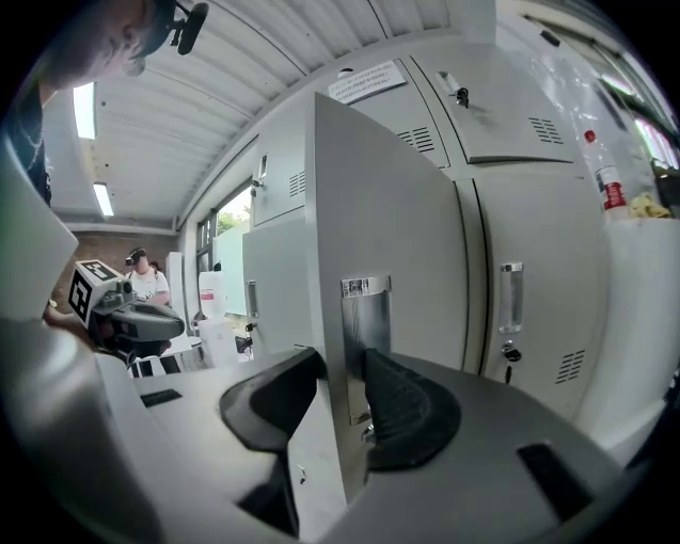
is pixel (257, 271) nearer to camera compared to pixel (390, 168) No.
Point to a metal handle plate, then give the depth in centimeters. (366, 320), 10.2 cm
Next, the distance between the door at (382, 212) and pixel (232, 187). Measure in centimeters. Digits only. 275.2
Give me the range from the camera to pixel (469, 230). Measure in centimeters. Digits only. 21.2
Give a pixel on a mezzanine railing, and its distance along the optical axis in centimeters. No mezzanine railing in view.
